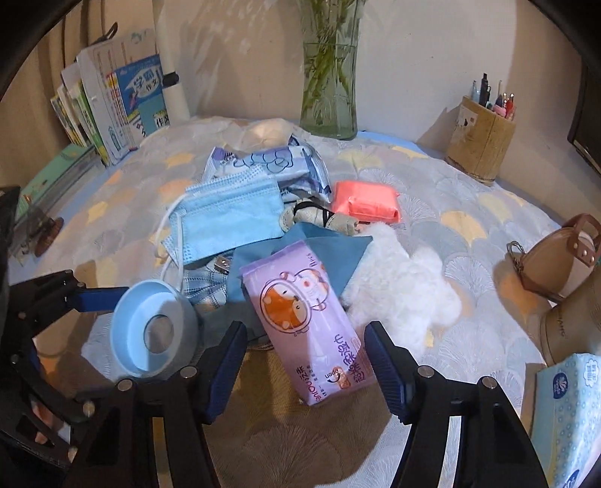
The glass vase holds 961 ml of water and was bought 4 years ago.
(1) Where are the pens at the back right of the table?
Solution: The pens are in a brown holder.
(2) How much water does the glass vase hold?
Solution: 961 ml
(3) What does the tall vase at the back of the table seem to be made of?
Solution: Clear glass
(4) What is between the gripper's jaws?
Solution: A light purple pack with a cartoon picture on it is between the jaws.
(5) Of the pink pack at [366, 201] and the white plush toy at [398, 278], which has the smaller depth? Use a full sentence.
Solution: Of the pink pack at [366, 201] and the white plush toy at [398, 278], the lower depth value goes to the white plush toy.
(6) Can you tell how far the purple tissue pack at [304, 319] is from the camera (centimeters)? Use a full sentence.
Solution: The purple tissue pack at [304, 319] is at a depth of 10.9 cm.
(7) Could you tell me how far apart the purple tissue pack at [304, 319] and the pen holder at [480, 139] really are (centimeters)? Use a full sentence.
Solution: The Euclidean distance from the purple tissue pack at [304, 319] to the pen holder at [480, 139] measures 32.7 cm.
